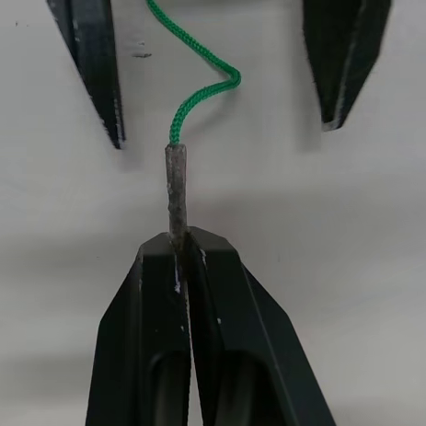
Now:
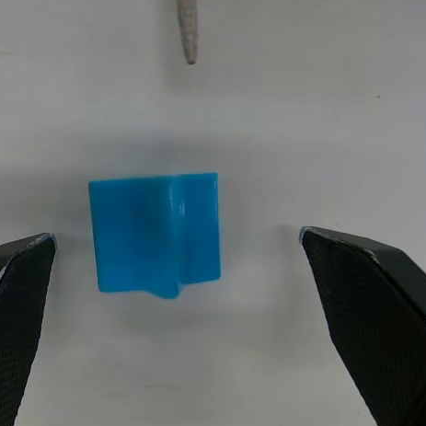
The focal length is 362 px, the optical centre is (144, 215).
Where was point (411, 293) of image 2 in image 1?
on the gripper
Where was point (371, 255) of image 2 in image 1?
on the gripper
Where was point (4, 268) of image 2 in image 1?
on the gripper
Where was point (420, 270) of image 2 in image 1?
on the gripper
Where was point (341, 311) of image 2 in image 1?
on the gripper
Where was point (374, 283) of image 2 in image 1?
on the gripper
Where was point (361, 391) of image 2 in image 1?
on the gripper
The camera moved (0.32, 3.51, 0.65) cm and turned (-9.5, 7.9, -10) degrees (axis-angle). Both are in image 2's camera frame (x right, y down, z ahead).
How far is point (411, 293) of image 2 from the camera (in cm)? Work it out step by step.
Same point in image 1: it moves with the camera, so can't triangulate
Depth ≈ 6.3 cm
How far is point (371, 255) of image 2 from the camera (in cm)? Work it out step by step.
Same point in image 1: it moves with the camera, so can't triangulate
Depth ≈ 7.3 cm
